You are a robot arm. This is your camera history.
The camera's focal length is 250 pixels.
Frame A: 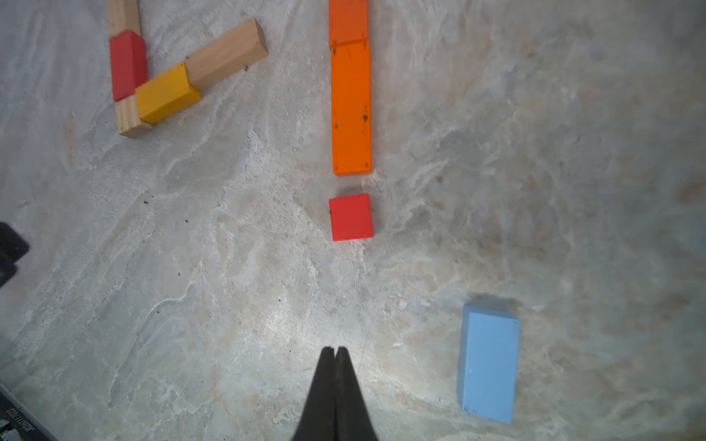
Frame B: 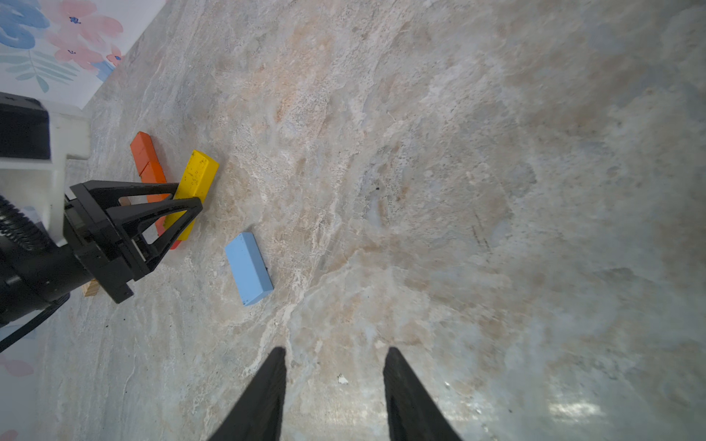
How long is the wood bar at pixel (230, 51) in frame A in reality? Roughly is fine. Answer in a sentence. Measured end to end, the wood bar at pixel (230, 51) in frame A is approximately 80 millimeters.
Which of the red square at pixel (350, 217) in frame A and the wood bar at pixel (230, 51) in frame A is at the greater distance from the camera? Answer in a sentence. As for the red square at pixel (350, 217) in frame A and the wood bar at pixel (230, 51) in frame A, the farther away is the wood bar.
